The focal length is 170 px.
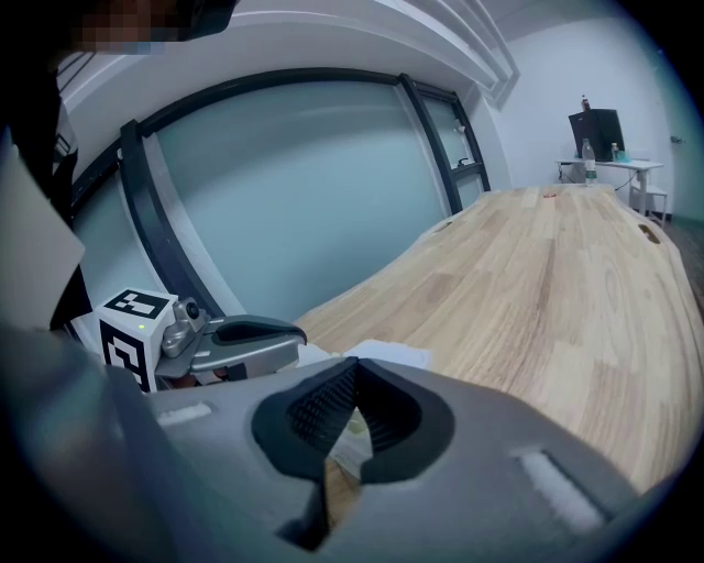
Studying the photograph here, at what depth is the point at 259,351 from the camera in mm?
125

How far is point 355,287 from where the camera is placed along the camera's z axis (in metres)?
0.484

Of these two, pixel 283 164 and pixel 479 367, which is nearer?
pixel 479 367

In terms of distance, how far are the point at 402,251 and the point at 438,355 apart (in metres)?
0.935

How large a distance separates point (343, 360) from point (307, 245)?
0.736m

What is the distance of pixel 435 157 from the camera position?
1035 millimetres

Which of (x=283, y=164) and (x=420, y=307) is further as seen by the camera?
(x=283, y=164)

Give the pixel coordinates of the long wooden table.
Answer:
(550, 276)

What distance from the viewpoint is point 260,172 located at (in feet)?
2.009

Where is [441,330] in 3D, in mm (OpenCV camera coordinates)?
(128, 79, 224)

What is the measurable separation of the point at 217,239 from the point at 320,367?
2.563 ft

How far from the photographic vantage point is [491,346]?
6.42 inches

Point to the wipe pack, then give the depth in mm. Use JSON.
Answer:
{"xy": [380, 354], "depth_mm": 186}

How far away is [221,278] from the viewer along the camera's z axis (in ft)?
2.017

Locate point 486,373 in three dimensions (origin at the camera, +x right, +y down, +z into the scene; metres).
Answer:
(0.146, 0.107, 0.141)

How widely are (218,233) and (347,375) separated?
0.794 metres

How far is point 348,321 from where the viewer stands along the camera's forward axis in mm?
347

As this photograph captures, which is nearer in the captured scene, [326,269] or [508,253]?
[508,253]

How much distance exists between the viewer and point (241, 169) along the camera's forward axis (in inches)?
22.52
